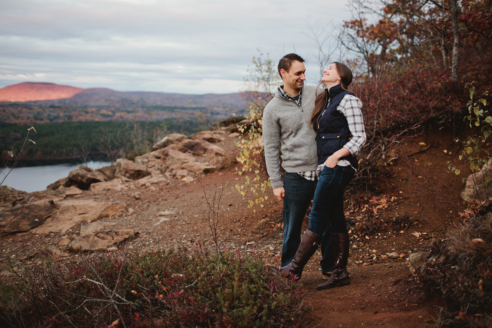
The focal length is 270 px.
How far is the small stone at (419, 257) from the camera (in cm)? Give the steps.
Edge pixels: (408, 257), (430, 254)
Actual span ~ 20.2 cm
Span in the image = sqrt((430 - 408)**2 + (257 - 254)**2) = 22 px
Distance from the camera = focal length * actual span / span in the image = 270 * 20.2 / 22 = 247.9 cm
